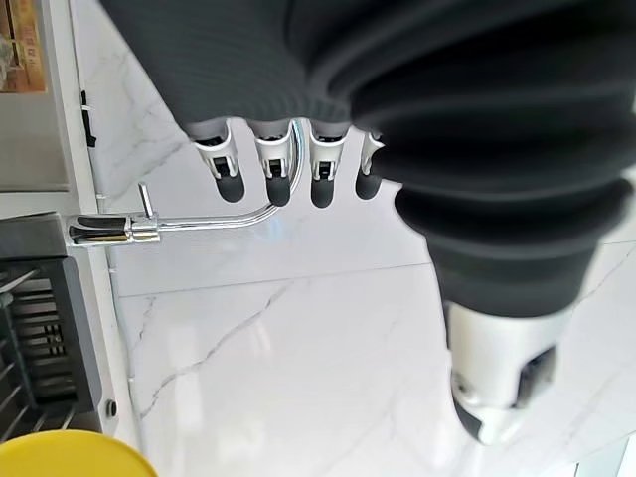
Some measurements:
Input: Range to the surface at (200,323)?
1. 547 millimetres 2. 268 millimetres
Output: 1.
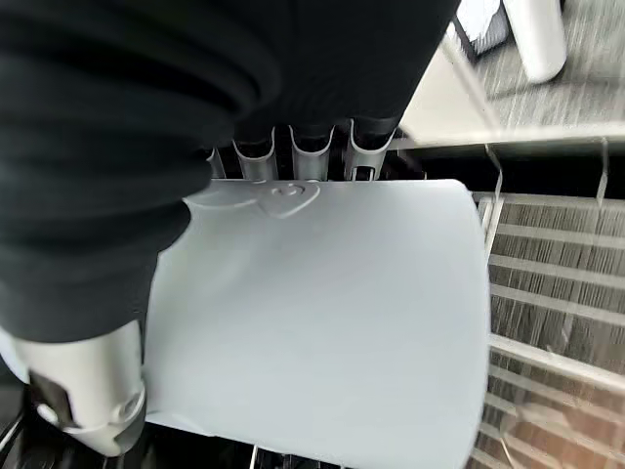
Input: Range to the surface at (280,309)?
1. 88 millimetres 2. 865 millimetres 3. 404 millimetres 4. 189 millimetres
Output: 1.
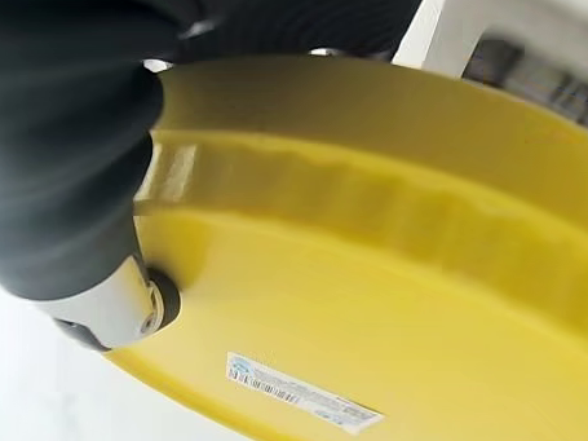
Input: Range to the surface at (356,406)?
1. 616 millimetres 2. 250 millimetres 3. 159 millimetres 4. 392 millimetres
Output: 3.
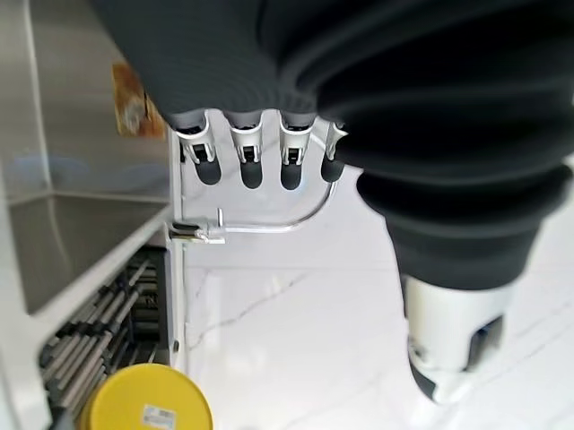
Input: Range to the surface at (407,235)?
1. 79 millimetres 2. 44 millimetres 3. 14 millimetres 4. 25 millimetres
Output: 1.
